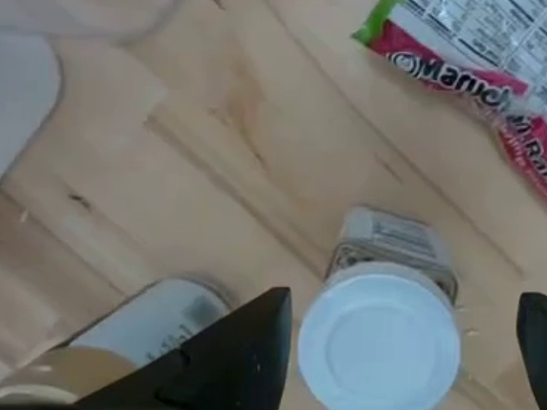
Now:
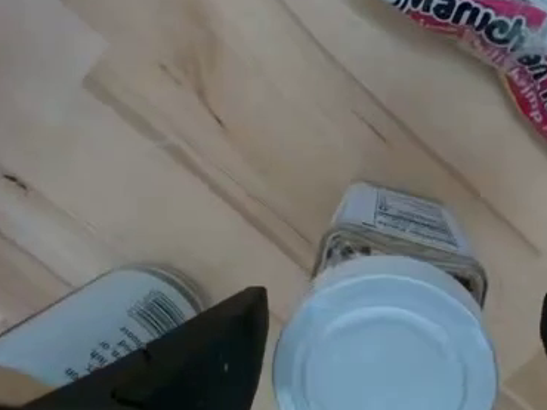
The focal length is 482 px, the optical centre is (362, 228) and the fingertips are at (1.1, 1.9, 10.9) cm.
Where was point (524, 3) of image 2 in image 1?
[510, 77]
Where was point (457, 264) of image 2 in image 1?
[436, 271]
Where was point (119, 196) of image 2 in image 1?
[167, 215]
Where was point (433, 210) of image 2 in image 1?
[419, 230]
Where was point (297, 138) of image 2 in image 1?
[322, 172]
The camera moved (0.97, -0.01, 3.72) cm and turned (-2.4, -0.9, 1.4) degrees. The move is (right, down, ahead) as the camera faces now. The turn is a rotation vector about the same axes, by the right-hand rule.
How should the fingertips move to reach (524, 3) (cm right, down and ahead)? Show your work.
Match in image 1: (510, 77)
Lens distortion: small
Without the rotation = (510, 77) rotated by (2.4, 0.9, -1.4) degrees = (516, 50)
Disparity in y = 50 - 3 = 47 px
Pixels from centre = 50 - 228 = -178 px
Depth = (focal length * move down - pixels from centre * move ahead) / disparity = (482 * (-0.01) - (-178) * 3.72) / 47 = (-4.82 - (-662.16)) / 47 = 657.34 / 47 = 14.0 cm
Right of the camera = (x - centre x) * depth / focal length = (524 - 362) * 14.0 / 482 = 4.7 cm
Down from the camera = (y - centre y) * depth / focal length = (3 - 228) * 14.0 / 482 = -6.5 cm
Offset = (right, down, depth) - fingertips = (4.7, -6.5, 14.0) - (1.1, 1.9, 10.9) = (3.6, -8.4, 3.1) cm
Between the fingers? no
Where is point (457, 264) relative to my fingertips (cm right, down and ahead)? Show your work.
Match in image 1: (436, 271)
Lens distortion: too large to triangulate
Estimated depth ≈ 11.2 cm
Right of the camera = (x - centre x) * depth / focal length = (457 - 362) * 11.2 / 482 = 2.2 cm
Down from the camera = (y - centre y) * depth / focal length = (264 - 228) * 11.2 / 482 = 0.8 cm
Offset = (right, down, depth) - fingertips = (2.2, 0.8, 11.2) - (1.1, 1.9, 10.9) = (1.1, -1.1, 0.3) cm
Between the fingers? maybe
